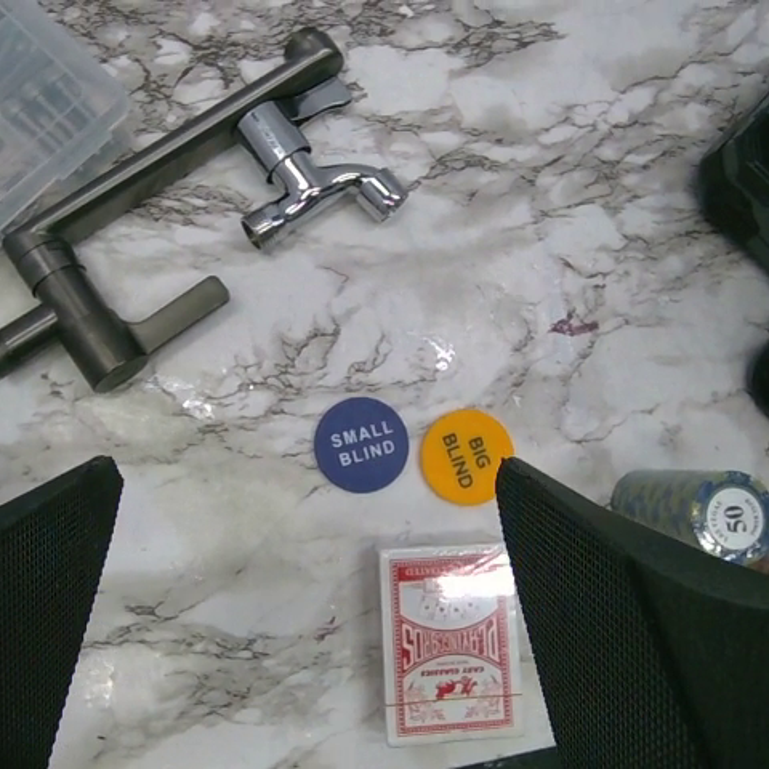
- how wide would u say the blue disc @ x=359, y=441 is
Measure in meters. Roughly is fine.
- Probably around 0.05 m.
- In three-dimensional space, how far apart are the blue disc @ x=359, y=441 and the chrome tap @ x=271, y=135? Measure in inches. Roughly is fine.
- Roughly 6 in.
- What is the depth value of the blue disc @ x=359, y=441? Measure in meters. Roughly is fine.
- 0.31 m.
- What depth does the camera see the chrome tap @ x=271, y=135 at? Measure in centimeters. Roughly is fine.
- About 31 cm.
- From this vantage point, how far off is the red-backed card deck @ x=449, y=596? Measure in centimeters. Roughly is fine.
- I'd say 30 cm.
